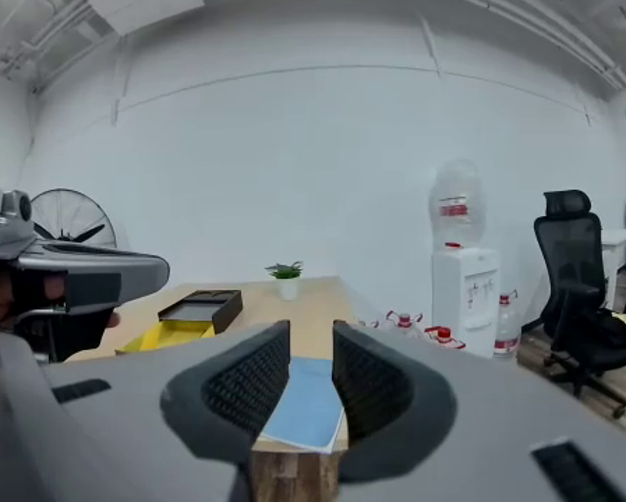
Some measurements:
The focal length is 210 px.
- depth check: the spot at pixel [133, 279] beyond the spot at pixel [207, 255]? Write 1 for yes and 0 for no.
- 0
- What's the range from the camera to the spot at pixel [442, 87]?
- About 106.9 centimetres.
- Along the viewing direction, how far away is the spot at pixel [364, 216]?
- About 118.5 centimetres.
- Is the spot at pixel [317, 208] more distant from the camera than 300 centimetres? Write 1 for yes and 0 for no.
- 0
